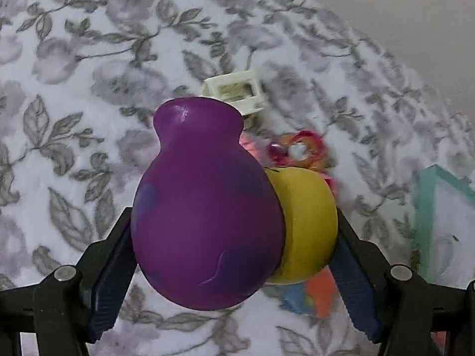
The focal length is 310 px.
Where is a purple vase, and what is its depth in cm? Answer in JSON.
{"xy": [207, 219], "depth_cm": 7.7}
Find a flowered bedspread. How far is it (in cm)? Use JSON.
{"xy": [5, 73], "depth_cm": 24.2}
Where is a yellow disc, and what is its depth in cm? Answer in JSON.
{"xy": [304, 194], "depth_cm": 9.9}
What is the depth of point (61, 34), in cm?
28.2
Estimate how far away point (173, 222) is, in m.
0.078
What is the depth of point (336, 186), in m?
0.296
